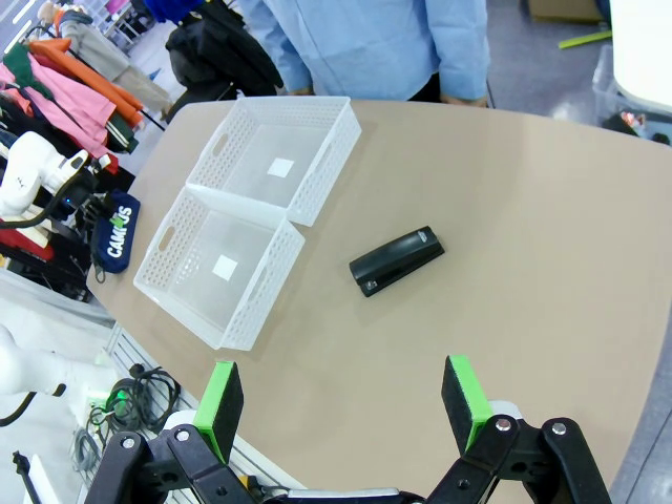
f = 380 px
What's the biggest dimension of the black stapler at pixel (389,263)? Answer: 11.2 cm
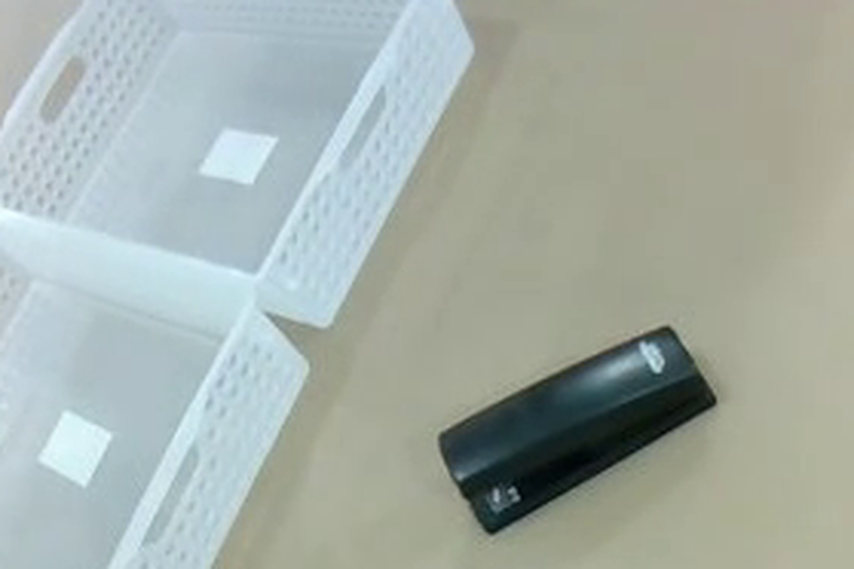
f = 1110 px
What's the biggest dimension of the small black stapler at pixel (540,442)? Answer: 11.0 cm
